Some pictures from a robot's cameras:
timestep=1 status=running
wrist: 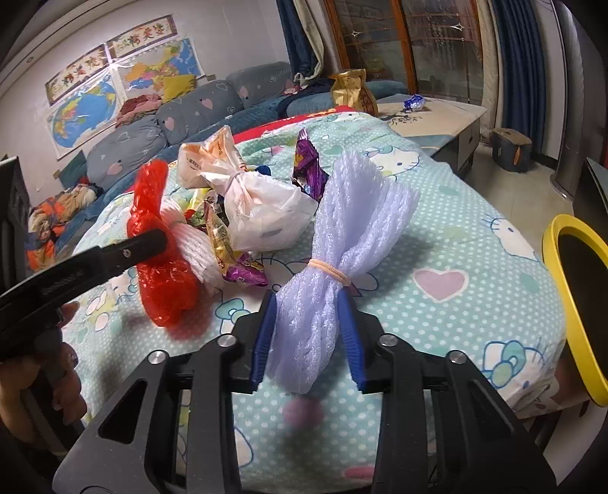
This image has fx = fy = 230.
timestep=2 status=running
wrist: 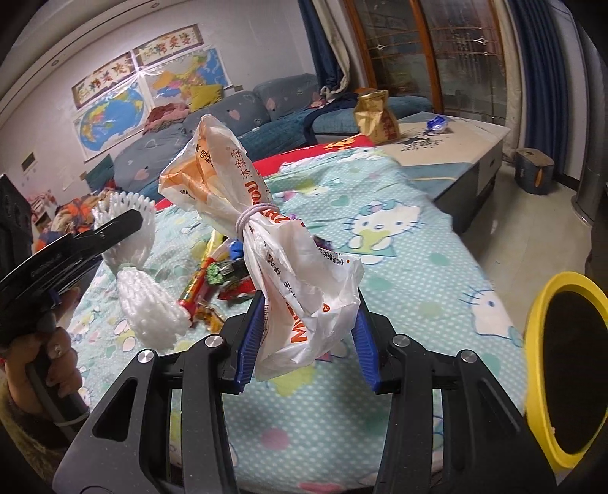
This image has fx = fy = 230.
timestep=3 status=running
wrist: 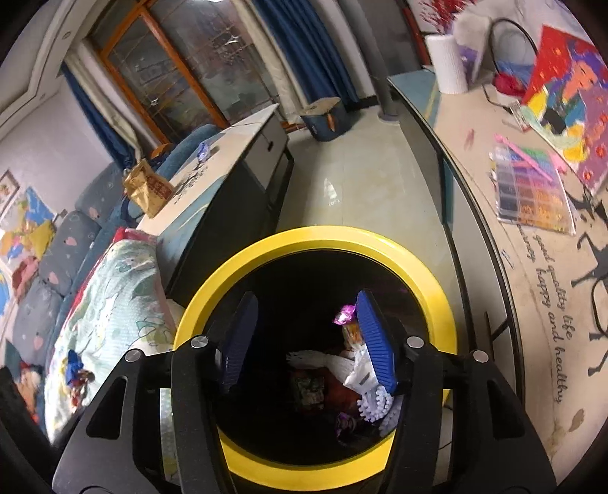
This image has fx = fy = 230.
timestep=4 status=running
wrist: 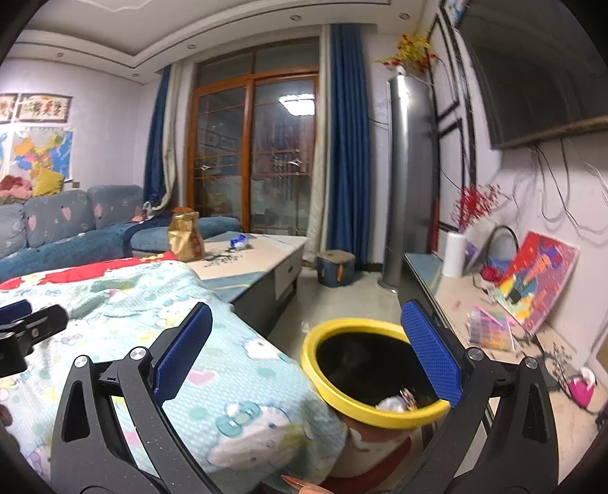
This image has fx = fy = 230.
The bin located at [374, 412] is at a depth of 20.4 centimeters.
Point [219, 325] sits 33.1 centimeters from the camera.
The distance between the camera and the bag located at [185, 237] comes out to 106.5 centimeters.
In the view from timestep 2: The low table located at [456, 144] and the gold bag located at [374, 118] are 38.5 centimeters apart.
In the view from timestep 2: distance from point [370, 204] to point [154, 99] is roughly 298.5 centimeters
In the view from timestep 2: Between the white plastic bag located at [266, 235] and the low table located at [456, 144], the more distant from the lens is the low table.
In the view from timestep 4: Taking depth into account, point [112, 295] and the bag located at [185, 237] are 76.3 centimeters apart.
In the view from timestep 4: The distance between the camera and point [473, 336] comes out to 43.5 centimeters.
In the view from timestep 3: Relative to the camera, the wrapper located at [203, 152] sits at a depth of 107.6 centimeters.
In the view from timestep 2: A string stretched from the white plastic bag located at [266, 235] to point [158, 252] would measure 41.3 centimeters.
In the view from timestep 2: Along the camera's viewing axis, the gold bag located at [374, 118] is 88.8 centimeters out.
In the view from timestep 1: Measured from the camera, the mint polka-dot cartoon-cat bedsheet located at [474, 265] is 13.4 centimeters away.
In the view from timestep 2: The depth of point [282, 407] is 15.0 centimeters.
